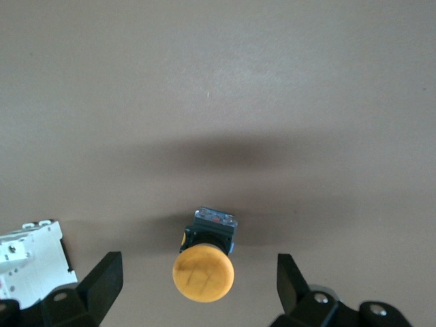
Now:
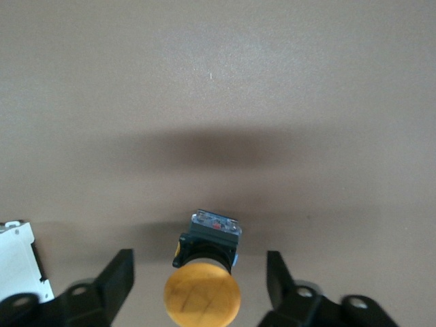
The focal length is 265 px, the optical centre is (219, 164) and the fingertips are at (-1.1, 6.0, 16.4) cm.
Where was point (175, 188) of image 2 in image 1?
[181, 189]
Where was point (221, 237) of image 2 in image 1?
[219, 228]
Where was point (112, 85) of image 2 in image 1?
[126, 104]
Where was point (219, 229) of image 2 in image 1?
[218, 222]
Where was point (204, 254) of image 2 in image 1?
[205, 240]
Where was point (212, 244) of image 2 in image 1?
[212, 234]
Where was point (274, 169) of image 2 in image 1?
[264, 171]
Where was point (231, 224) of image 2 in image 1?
[228, 218]
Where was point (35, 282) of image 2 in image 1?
[64, 272]
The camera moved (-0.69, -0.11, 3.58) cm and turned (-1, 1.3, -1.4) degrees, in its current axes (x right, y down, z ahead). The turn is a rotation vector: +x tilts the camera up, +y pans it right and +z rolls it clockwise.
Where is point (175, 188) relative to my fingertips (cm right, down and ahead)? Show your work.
In image 1: (181, 189)
Lens distortion: small
Corrected for the turn = (181, 189) rotated by (1, -1.3, 1.4) degrees = (174, 183)
Shift in y = 183 − 188 = -5 px, too small to triangulate
Depth ≈ 19.9 cm
Right of the camera = (x − centre x) × depth / focal length = (175 − 219) × 19.9 / 265 = -3.3 cm
Down from the camera = (y − centre y) × depth / focal length = (188 − 164) × 19.9 / 265 = 1.8 cm
Offset = (right, down, depth) − fingertips = (-3.3, 1.8, 19.9) − (-1.1, 6.0, 16.4) = (-2.2, -4.2, 3.5) cm
Between the fingers? no
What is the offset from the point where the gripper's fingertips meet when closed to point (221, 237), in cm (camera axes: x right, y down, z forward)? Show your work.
In image 1: (219, 228)
Lens distortion: small
Corrected for the turn = (219, 228) rotated by (1, -1.3, 1.4) degrees = (211, 223)
Shift in y = 223 − 237 = -14 px
Pixels from centre = 223 − 164 = 59 px
Depth = (focal length × move down − pixels from centre × move ahead) / shift = (265 × (-0.11) − 59 × 3.58) / (-14) = (-29.15 − 211.22) / (-14) = -240.37 / (-14) = 17.2 cm
Right of the camera = (x − centre x) × depth / focal length = (221 − 219) × 17.2 / 265 = 0.1 cm
Down from the camera = (y − centre y) × depth / focal length = (237 − 164) × 17.2 / 265 = 4.7 cm
Offset = (right, down, depth) − fingertips = (0.1, 4.7, 17.2) − (-1.1, 6.0, 16.4) = (1.2, -1.3, 0.8) cm
Between the fingers? maybe
